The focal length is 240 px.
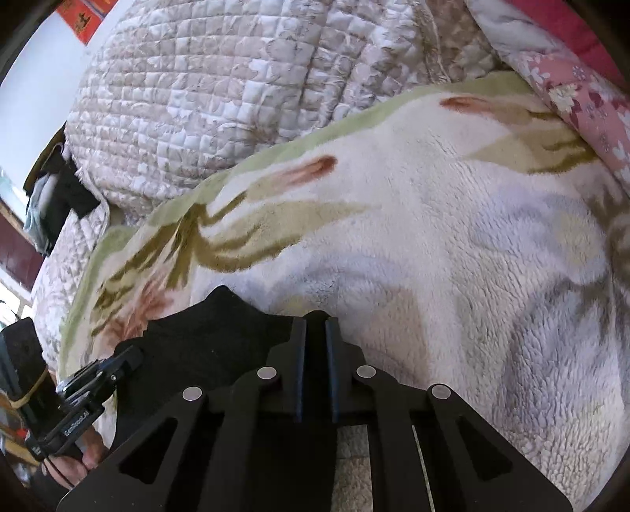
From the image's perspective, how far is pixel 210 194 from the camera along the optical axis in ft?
1.094

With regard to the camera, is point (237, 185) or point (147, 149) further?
point (147, 149)

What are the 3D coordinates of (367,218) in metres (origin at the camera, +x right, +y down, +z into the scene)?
(0.036, -0.031, 0.159)

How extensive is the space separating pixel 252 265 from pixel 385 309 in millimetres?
115

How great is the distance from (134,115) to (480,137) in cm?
55.4

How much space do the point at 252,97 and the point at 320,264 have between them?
0.286 meters

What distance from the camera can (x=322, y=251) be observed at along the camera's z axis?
16.0 centimetres

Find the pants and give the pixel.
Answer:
(204,338)

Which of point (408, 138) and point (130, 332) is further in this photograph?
point (130, 332)

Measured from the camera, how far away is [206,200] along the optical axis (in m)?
0.331

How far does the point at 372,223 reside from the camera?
0.509ft

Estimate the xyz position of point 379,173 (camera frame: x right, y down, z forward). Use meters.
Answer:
(0.054, -0.074, 0.183)

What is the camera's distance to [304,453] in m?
0.078

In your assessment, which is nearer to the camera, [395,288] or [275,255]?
[395,288]

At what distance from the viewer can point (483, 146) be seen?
0.409 ft

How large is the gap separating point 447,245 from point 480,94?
0.686ft

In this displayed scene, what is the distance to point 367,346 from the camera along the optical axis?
4.60 inches

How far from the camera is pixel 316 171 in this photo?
229 millimetres
